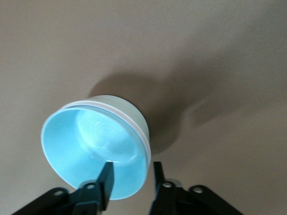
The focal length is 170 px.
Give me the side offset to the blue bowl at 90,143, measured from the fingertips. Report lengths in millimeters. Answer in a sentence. Compared with the fingertips, the blue bowl at 90,143 sits off to the side by 54 mm left.
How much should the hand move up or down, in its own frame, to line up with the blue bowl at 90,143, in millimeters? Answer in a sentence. From the hand camera's perspective, the blue bowl at 90,143 is offset from the gripper centerline by 13 mm up.
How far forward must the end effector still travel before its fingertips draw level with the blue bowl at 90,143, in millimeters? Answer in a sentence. The gripper's remaining advance to be level with the blue bowl at 90,143 is 46 mm.
